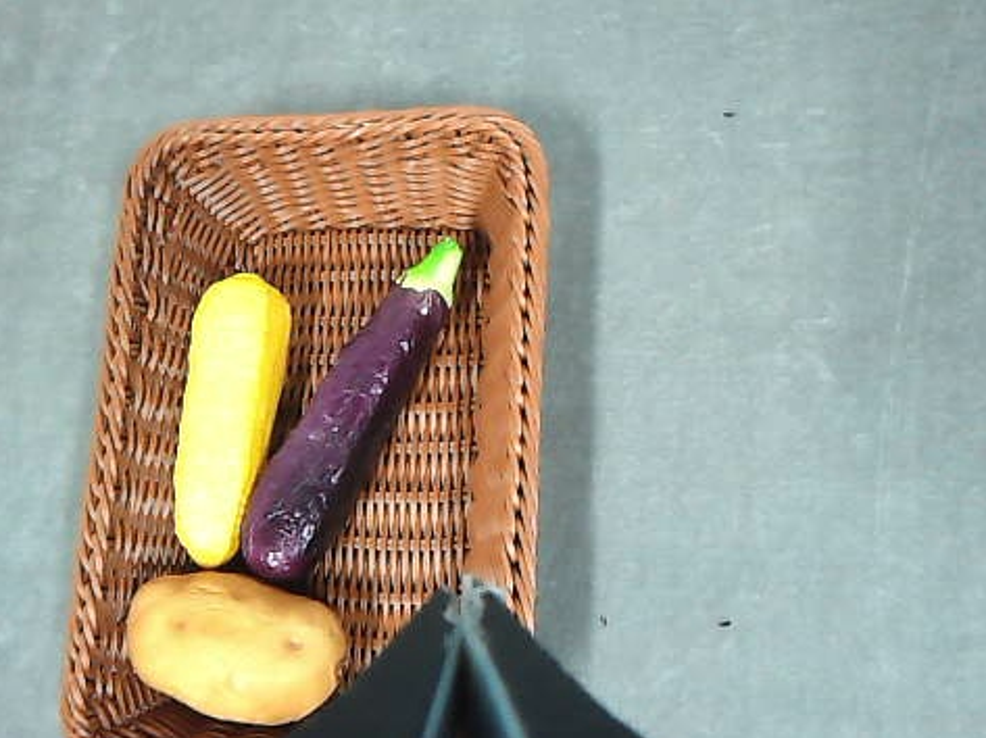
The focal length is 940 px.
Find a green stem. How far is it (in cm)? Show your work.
Position in the image: (434, 269)
Endpoints: (427, 291), (450, 237)
Apparent size = √((450 - 427)² + (291 - 237)²) = 59 px
Physical size ≈ 2.7 cm
Depth = focal length · physical size / apparent size = 940 · 2.7 / 59 = 43.0 cm
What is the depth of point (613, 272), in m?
0.455
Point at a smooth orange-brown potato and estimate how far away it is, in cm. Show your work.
Position in the image: (238, 647)
Endpoints: (209, 717), (258, 579)
Apparent size = √((258 - 209)² + (717 - 579)²) = 146 px
Physical size ≈ 5.7 cm
Depth = focal length · physical size / apparent size = 940 · 5.7 / 146 = 36.7 cm
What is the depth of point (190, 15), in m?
0.518
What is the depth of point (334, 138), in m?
0.417
